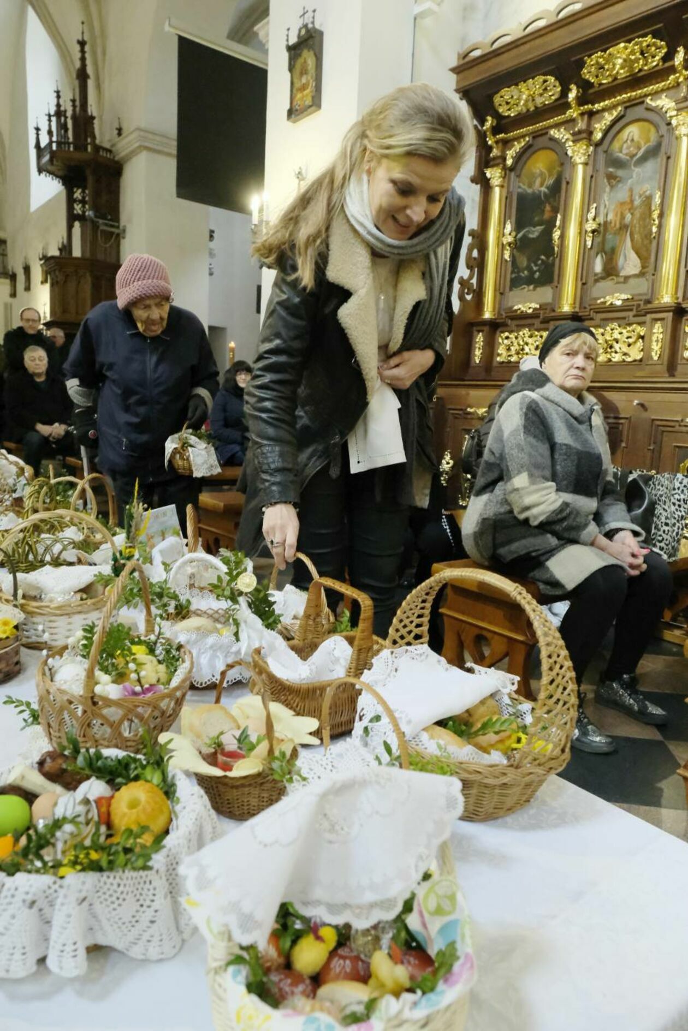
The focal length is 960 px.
What's the actual width across the wicker basket @ (547,707)?
A. 37 cm
B. 76 cm

A. 37 cm

Work out how far the black trousers @ (352,537) is from the camera's viewpoint.
A. 127 cm
B. 370 cm
C. 632 cm
D. 217 cm

D. 217 cm

